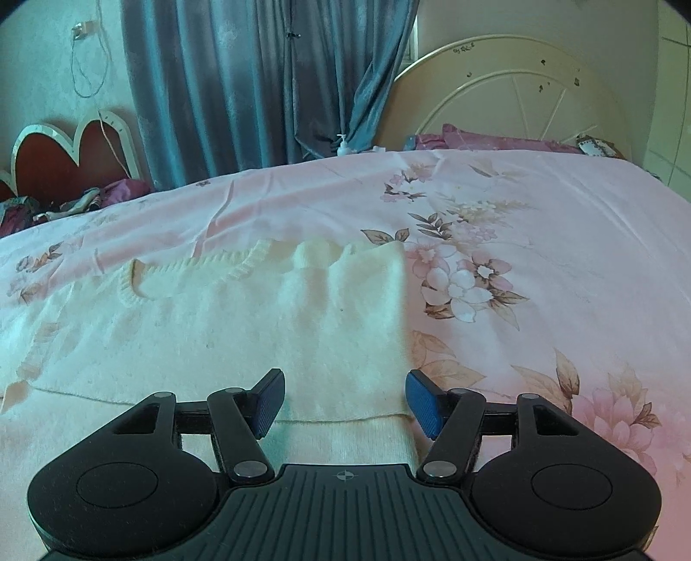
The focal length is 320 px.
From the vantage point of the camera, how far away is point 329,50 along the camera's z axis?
1130 mm

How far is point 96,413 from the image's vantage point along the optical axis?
0.17 meters

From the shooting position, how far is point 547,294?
24.2 centimetres

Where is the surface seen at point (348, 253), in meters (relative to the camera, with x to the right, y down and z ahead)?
(0.003, -0.042, 0.299)

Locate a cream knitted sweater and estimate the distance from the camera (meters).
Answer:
(258,319), 0.238 meters

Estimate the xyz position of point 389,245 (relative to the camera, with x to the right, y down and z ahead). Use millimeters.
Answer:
(41, -49, 297)

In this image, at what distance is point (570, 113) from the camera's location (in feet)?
4.29

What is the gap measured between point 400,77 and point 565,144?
3.592 feet

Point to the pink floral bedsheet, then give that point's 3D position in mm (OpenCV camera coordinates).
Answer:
(539,241), at (207, -60, 296)

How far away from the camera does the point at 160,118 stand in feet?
3.93

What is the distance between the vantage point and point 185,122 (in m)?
1.23

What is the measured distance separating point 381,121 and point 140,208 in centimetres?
128.5

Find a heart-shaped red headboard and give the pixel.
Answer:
(64, 159)

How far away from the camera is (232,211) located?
14.64 inches

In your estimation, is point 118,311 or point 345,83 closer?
point 118,311

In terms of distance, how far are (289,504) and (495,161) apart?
55.2 centimetres

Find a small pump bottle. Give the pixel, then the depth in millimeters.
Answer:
(343, 144), 1321 millimeters

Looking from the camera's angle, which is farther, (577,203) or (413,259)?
(577,203)

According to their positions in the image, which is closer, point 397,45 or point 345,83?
point 397,45

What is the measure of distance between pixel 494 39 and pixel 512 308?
165.7cm

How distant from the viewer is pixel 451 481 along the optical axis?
55 mm
